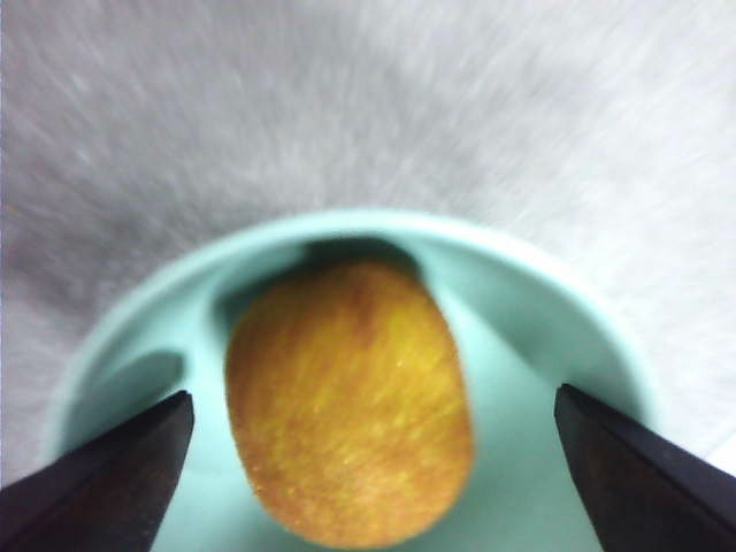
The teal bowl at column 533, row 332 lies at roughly 15.4 centimetres from the camera.
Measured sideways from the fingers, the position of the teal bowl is 4.5 centimetres right.
